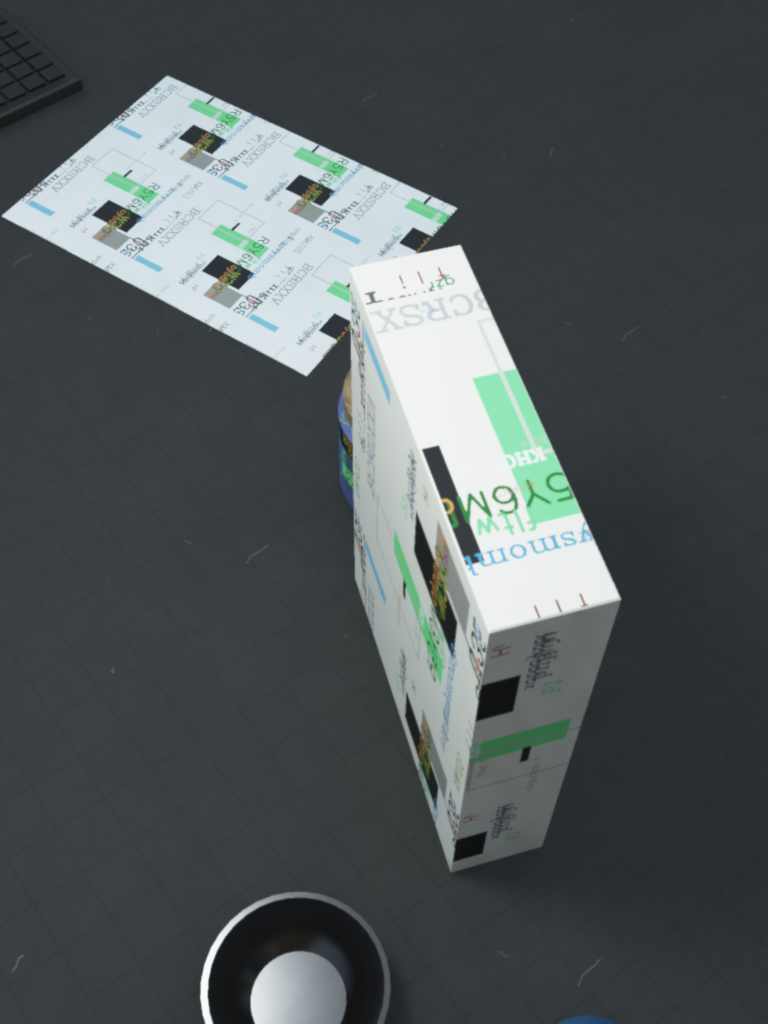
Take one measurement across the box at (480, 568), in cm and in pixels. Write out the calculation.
Actual size ≈ 29.3 cm
Edge pixels: (381, 261), (556, 800)
Apparent size = √((556 − 381)² + (800 − 261)²) = 567 px
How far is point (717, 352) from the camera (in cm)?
95.8
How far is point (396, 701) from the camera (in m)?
0.792
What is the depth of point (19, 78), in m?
1.100
